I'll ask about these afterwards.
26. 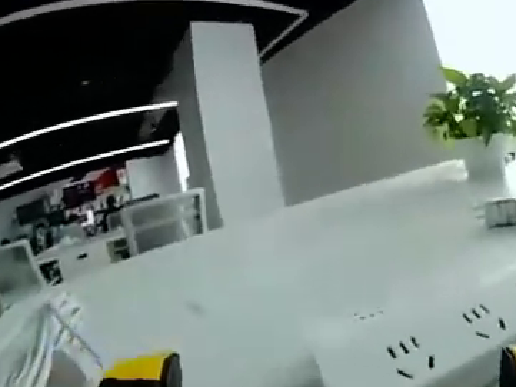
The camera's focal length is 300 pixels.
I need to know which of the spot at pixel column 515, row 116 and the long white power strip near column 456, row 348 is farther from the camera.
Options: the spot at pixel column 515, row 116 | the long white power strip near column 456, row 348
the spot at pixel column 515, row 116
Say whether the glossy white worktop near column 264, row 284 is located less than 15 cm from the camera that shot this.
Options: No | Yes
No
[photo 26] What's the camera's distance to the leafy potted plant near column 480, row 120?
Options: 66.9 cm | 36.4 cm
66.9 cm
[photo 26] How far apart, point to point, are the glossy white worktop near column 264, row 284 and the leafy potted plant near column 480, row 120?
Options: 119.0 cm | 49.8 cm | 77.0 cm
77.0 cm
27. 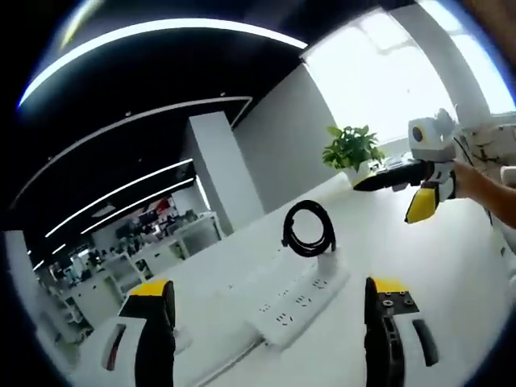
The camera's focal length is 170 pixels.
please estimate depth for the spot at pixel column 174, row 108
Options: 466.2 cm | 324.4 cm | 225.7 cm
225.7 cm
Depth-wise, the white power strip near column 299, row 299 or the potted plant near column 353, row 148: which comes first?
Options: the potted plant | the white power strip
the white power strip
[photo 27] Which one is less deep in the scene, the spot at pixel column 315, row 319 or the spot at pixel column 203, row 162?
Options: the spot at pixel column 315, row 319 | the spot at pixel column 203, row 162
the spot at pixel column 315, row 319
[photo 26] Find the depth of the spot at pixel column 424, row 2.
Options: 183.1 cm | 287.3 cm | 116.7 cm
183.1 cm
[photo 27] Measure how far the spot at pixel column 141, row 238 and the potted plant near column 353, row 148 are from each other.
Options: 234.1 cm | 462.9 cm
462.9 cm
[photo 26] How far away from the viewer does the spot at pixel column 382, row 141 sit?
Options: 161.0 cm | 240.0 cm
240.0 cm
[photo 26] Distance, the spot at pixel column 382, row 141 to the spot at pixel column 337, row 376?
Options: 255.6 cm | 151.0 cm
255.6 cm
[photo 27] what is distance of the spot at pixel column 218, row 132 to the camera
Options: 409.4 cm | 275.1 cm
275.1 cm
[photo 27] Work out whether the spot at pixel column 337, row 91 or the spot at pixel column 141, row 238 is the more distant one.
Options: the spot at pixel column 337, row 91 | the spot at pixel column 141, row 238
the spot at pixel column 141, row 238
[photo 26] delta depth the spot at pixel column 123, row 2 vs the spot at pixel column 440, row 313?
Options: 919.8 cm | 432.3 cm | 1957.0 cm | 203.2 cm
203.2 cm
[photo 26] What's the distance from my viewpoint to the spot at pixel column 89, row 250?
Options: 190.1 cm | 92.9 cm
190.1 cm
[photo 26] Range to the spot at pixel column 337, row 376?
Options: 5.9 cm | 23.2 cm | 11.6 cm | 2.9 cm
11.6 cm
